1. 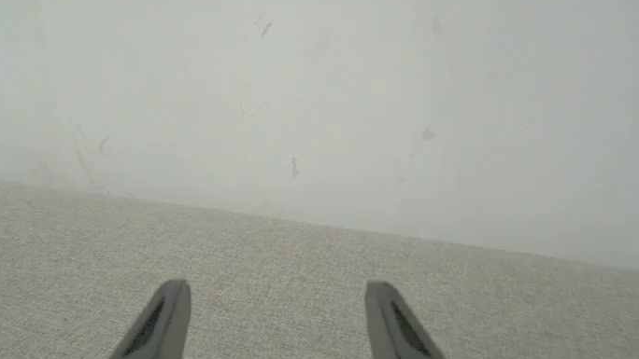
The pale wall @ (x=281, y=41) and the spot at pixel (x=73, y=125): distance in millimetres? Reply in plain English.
Just about 272 millimeters.
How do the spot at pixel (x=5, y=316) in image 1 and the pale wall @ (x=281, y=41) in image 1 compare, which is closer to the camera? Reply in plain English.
The spot at pixel (x=5, y=316) in image 1, it seems.
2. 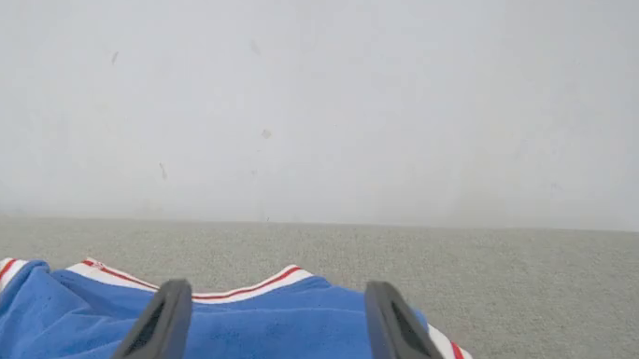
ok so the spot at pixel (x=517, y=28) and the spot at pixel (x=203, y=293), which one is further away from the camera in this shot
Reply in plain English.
the spot at pixel (x=517, y=28)
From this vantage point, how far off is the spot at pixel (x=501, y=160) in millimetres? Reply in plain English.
Somewhere near 501 millimeters.
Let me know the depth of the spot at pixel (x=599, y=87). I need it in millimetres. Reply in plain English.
The spot at pixel (x=599, y=87) sits about 467 millimeters away.
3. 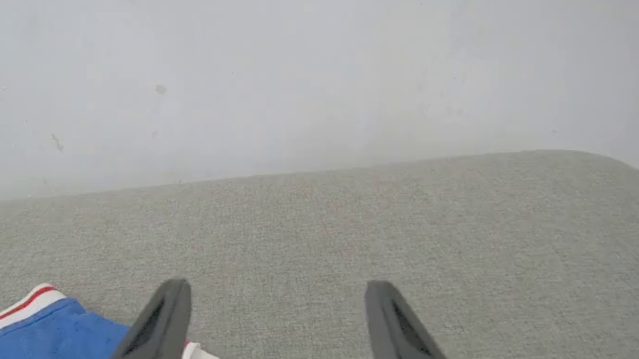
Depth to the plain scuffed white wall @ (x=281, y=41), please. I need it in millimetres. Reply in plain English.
Somewhere near 461 millimeters.
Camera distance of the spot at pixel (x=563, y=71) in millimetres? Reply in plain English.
Its depth is about 504 millimeters.
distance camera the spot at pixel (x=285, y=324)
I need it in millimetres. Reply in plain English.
It's 238 millimeters away.
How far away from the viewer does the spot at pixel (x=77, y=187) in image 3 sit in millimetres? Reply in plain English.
I'd say 510 millimeters.
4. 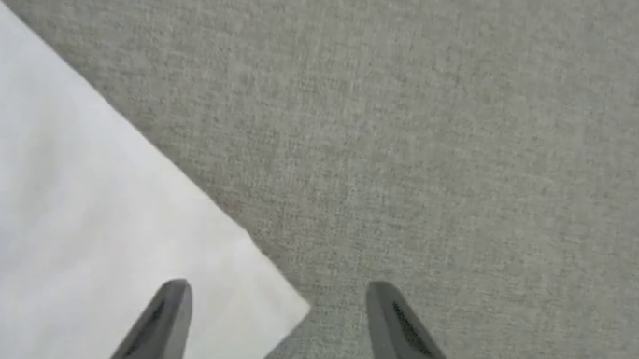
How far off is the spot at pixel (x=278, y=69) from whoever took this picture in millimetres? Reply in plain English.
132 millimeters or so.
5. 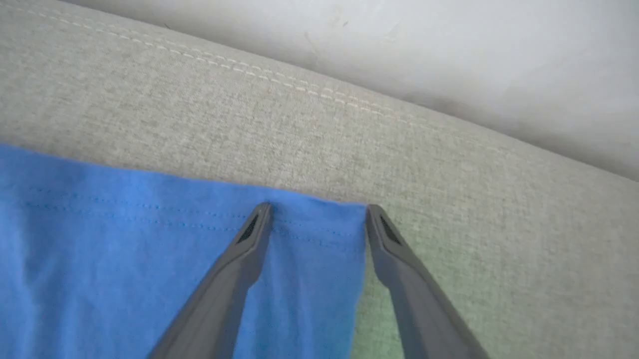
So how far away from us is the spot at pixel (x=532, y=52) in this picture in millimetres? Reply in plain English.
Estimated at 150 millimeters.
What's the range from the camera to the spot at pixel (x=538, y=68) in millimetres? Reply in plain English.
It's about 158 millimeters away.
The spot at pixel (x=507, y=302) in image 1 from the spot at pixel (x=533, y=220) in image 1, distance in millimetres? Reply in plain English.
Somewhere around 220 millimeters.
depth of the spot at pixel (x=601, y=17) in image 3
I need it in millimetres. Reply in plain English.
Close to 482 millimeters.
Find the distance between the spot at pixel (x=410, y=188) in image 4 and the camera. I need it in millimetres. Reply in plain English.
The spot at pixel (x=410, y=188) in image 4 sits about 137 millimeters away.
